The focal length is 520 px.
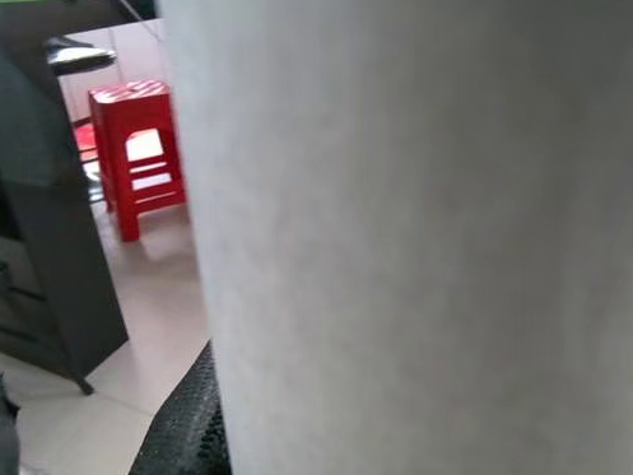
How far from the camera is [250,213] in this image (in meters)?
0.05

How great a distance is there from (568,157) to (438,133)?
1.1 cm

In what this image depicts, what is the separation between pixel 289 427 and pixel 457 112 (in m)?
0.04

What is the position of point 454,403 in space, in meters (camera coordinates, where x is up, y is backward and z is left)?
(-0.017, -0.053, -0.014)

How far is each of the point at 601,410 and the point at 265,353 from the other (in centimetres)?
3.6

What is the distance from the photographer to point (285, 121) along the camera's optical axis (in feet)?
0.15

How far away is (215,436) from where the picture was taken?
66mm

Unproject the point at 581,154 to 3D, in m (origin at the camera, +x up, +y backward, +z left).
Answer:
(0.007, -0.042, -0.022)

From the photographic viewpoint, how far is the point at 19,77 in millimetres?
924

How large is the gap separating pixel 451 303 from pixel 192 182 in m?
0.03

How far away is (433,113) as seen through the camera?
4.3 cm

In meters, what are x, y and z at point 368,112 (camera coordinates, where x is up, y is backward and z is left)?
(0.011, -0.044, -0.004)

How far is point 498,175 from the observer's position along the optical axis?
0.143 feet

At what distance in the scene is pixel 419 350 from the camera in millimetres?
51

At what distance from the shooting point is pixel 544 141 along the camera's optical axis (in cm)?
4.2

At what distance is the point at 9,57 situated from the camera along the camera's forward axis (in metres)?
0.90
